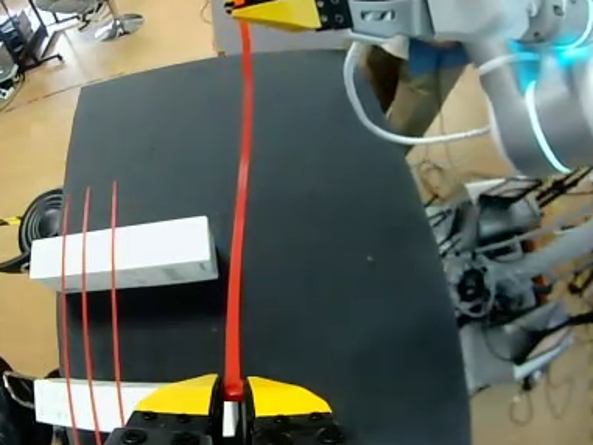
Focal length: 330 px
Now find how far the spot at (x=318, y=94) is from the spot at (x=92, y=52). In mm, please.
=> 2061 mm
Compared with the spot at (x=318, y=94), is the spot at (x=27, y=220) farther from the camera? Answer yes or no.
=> Yes
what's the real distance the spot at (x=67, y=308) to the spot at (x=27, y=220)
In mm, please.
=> 699 mm
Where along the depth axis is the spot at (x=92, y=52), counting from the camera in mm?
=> 1794 mm
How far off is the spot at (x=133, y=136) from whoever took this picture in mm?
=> 600 mm
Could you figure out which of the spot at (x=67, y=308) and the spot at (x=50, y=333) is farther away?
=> The spot at (x=50, y=333)
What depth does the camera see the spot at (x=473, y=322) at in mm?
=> 1138 mm
